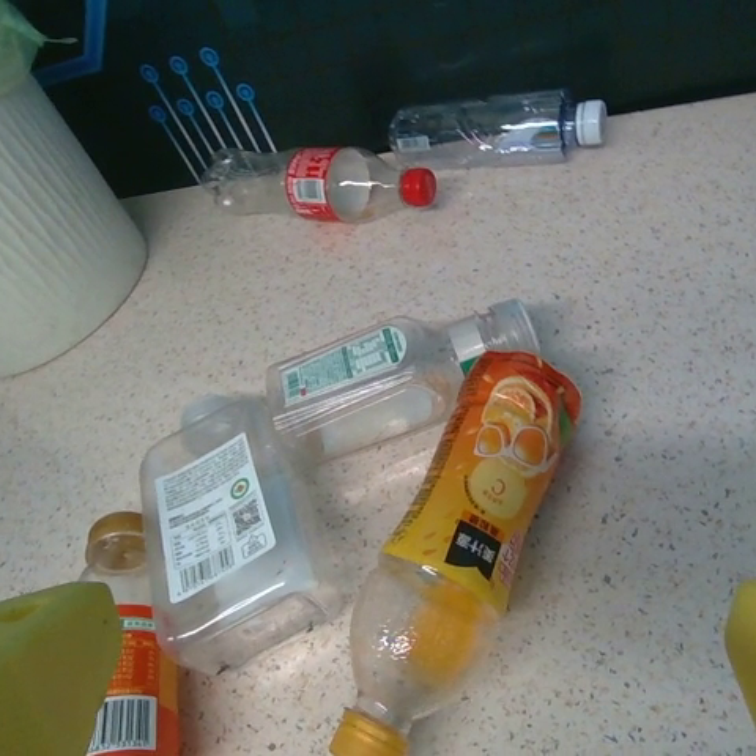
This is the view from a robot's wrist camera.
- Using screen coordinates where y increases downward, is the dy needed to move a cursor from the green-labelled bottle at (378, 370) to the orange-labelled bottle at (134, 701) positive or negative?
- positive
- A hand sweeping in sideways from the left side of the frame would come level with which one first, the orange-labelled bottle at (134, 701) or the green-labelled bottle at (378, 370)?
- the orange-labelled bottle
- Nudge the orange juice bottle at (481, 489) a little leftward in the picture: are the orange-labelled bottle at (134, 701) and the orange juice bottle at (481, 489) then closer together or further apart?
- closer together
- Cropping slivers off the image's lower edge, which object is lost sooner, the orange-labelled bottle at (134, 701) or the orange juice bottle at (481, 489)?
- the orange-labelled bottle
